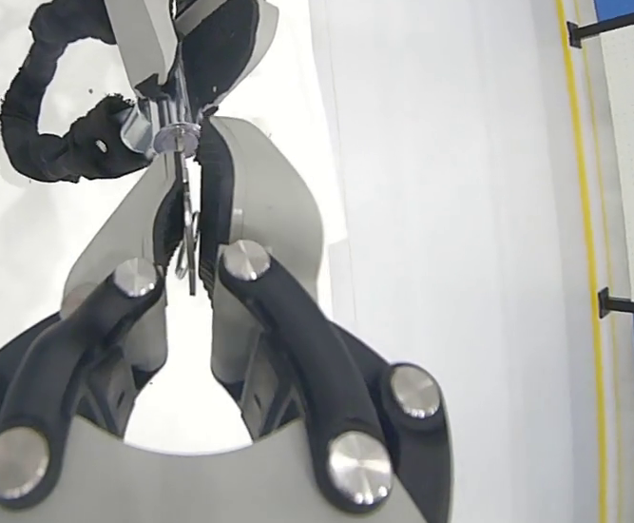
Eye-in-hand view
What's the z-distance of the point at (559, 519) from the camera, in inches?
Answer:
Roughly 103.5 in.
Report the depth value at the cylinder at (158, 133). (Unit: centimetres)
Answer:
That's 13.7 cm.
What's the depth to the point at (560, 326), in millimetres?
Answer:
2549 mm.
